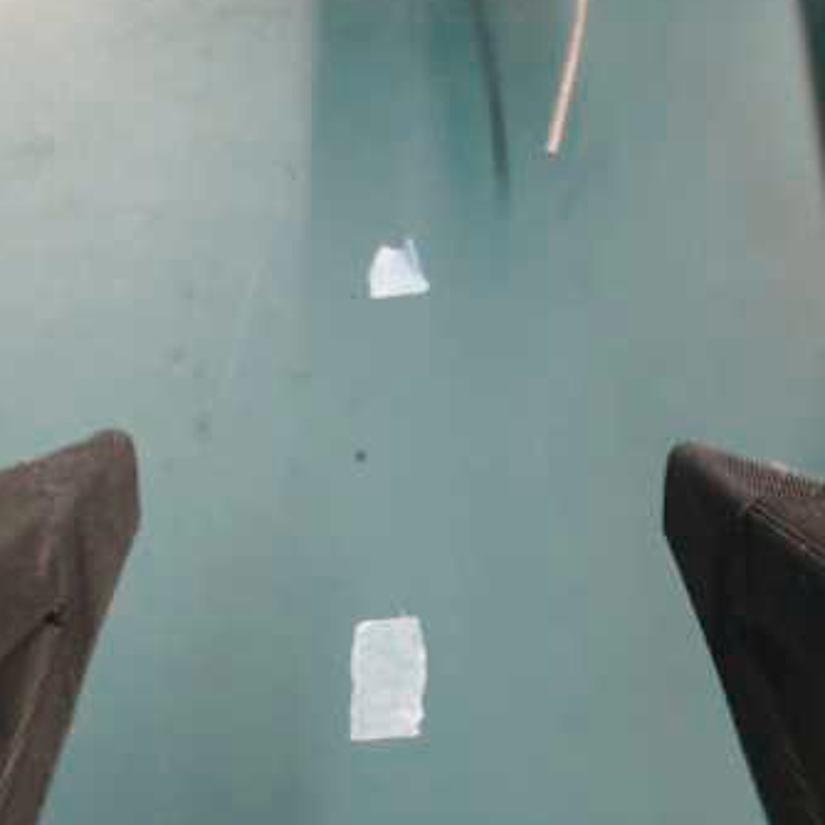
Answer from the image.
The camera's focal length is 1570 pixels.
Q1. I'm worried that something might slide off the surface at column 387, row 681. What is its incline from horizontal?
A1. 1 deg

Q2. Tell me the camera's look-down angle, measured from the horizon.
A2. 55 deg

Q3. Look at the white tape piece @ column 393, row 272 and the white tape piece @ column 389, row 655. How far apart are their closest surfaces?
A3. 5.8 centimeters

